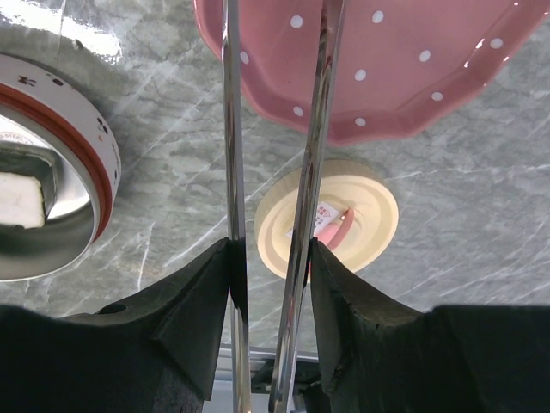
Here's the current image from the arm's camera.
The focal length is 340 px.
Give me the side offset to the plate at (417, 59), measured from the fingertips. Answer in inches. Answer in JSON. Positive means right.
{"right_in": 3.4}
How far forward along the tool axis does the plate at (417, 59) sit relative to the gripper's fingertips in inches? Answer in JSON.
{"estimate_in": 4.6}
